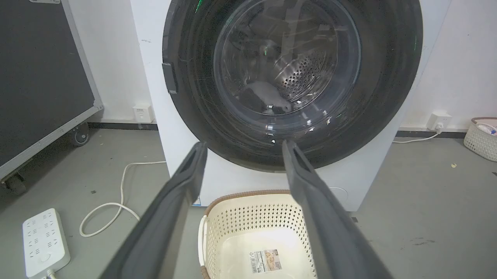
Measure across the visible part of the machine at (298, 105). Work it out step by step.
Physical size ≈ 59.6 cm
Opposite edges: (153, 105), (408, 105)
Size in the image = 408 − 153 = 255 px
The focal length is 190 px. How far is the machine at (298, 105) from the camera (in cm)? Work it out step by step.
Distance from the camera = focal length × physical size / size in the image = 190 × 59.6 / 255 = 44.4 cm
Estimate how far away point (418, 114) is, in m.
1.009
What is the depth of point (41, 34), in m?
0.704
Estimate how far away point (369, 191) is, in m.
0.742
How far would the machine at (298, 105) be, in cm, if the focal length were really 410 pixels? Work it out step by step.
Distance from the camera = focal length × physical size / size in the image = 410 × 59.6 / 255 = 95.8 cm
